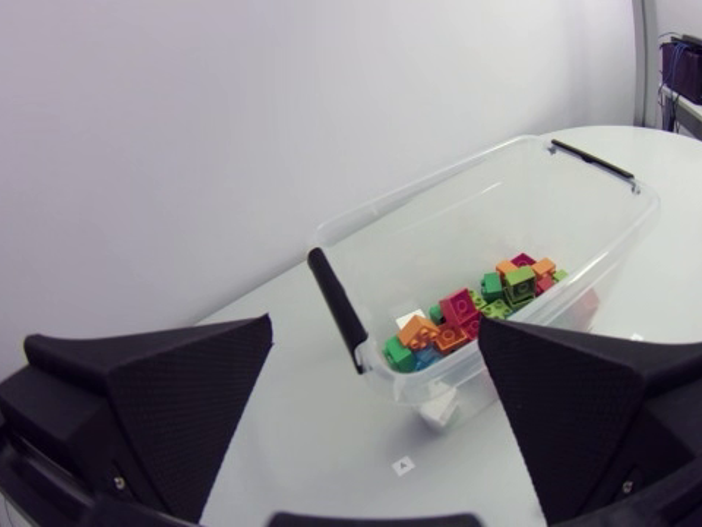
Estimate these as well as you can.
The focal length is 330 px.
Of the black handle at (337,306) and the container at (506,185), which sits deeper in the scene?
the container
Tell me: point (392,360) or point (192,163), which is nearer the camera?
point (392,360)
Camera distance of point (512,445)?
25.5cm
